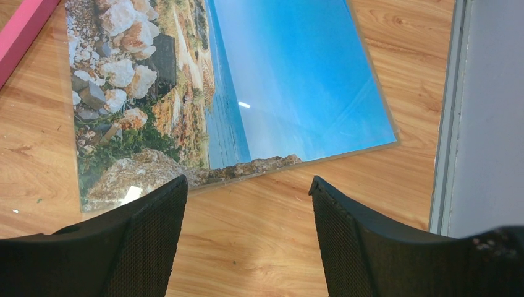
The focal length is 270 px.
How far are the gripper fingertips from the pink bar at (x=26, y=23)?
38.4 cm.

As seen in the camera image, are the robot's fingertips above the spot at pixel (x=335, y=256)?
Yes.

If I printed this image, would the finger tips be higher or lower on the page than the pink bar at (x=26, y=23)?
Lower.

